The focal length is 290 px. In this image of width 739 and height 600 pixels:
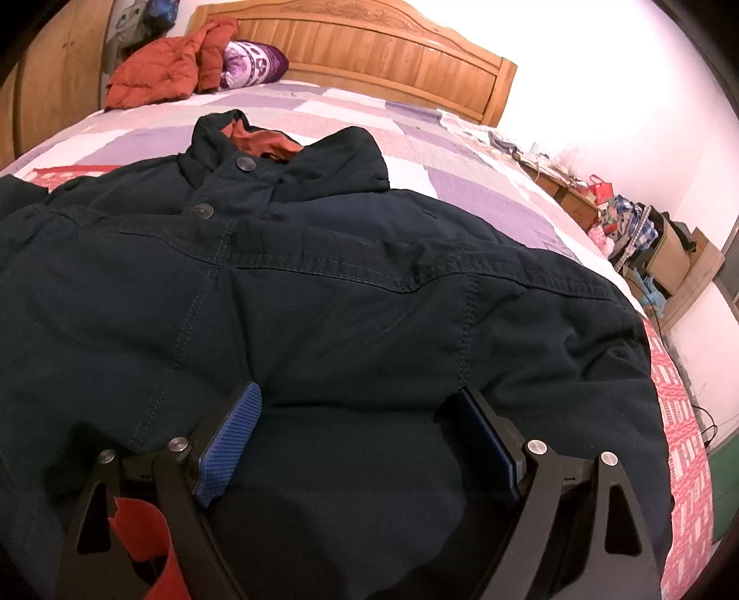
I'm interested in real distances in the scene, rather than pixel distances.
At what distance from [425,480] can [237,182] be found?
234 mm

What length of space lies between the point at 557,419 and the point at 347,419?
0.329ft

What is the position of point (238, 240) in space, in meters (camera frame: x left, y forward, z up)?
(0.067, 0.140, 0.038)

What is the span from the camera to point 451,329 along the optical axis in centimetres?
12.4

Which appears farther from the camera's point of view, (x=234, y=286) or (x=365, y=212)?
(x=365, y=212)

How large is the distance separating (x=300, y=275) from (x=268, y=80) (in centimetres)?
160.2

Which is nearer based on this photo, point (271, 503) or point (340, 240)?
point (271, 503)

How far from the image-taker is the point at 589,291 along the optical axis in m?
0.134

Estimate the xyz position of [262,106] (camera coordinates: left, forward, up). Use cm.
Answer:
(29.2, 62.9, 59.7)

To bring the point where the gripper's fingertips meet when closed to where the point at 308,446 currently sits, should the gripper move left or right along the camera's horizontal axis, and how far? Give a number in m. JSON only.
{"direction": "left", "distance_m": 0.022}

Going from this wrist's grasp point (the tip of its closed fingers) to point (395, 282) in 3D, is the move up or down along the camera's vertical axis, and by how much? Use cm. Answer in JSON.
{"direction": "up", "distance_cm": 5.0}

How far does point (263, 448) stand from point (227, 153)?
242mm

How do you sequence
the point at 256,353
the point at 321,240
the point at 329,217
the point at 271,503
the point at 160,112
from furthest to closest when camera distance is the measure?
the point at 160,112
the point at 329,217
the point at 321,240
the point at 256,353
the point at 271,503

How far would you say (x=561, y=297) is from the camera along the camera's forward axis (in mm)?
131

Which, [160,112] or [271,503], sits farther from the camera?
[160,112]

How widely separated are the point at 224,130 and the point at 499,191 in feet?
1.760

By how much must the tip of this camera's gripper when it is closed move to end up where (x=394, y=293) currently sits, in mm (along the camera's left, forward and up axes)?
(-14, 3, 44)

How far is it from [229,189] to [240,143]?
0.428 feet

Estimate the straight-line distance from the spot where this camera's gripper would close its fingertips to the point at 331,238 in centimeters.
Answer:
7.8

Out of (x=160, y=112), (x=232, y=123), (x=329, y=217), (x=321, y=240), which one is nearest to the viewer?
(x=321, y=240)

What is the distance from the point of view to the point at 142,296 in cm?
11.0

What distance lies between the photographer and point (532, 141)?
4.581 feet

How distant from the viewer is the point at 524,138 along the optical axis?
1392 millimetres

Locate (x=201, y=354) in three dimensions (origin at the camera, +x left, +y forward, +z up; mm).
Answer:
(74, 113, -20)

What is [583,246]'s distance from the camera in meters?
0.536

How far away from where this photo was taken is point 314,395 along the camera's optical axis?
4.47 inches

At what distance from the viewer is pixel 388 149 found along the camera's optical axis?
50.1 centimetres
